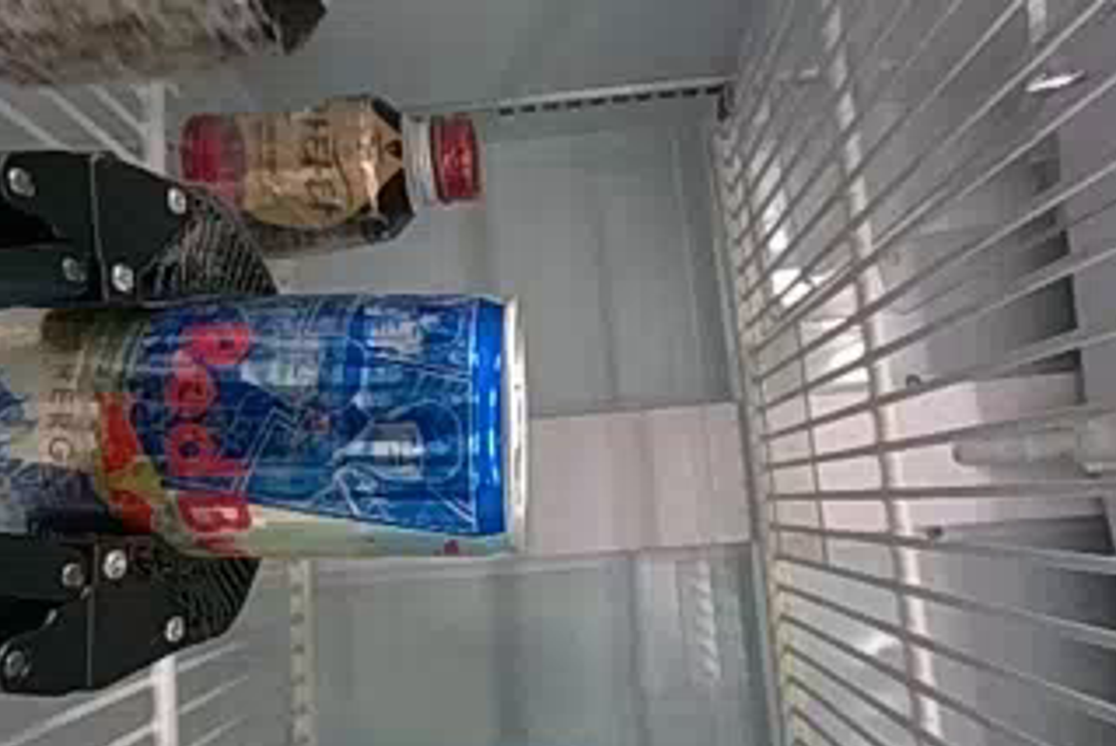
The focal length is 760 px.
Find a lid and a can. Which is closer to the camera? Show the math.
Lid: pixel (442, 141), depth ≈ 33.6 cm
Can: pixel (267, 429), depth ≈ 13.6 cm
Compare the depths: 13.6 < 33.6
Closer to the camera: can
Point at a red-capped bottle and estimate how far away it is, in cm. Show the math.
Position in the image: (327, 169)
Edges: (324, 108), (341, 247)
Size in pixels = √((341 - 324)² + (247 - 108)²) = 140 px
Real size ≈ 5.9 cm
Depth = focal length · real size / size in pixels = 760 · 5.9 / 140 = 32.0 cm
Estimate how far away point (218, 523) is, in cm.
14.1
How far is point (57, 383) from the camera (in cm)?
13.9
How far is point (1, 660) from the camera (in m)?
0.109
